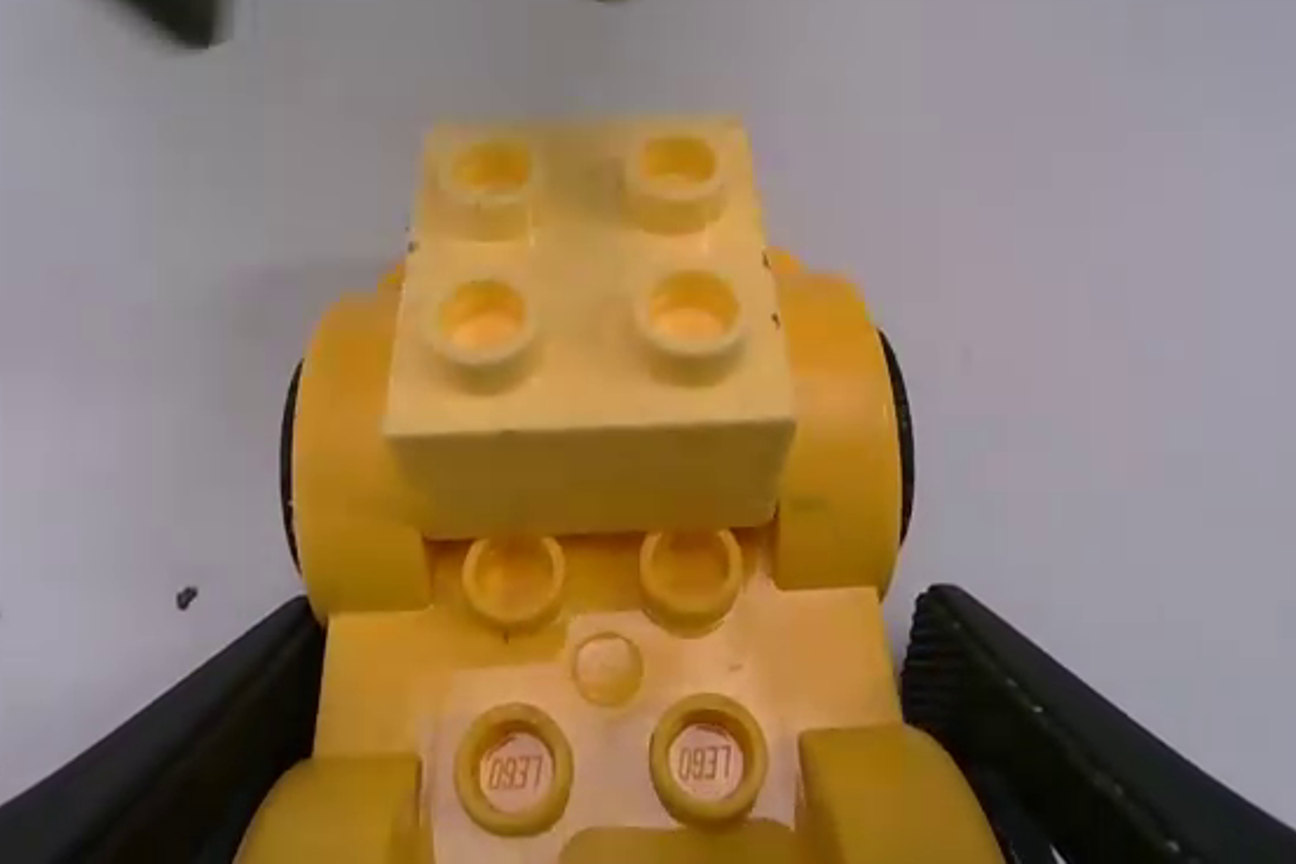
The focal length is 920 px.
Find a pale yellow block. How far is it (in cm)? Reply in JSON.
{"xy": [591, 478], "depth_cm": 7.6}
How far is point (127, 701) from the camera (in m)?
0.099
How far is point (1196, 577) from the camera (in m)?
0.107
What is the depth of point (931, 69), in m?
0.154
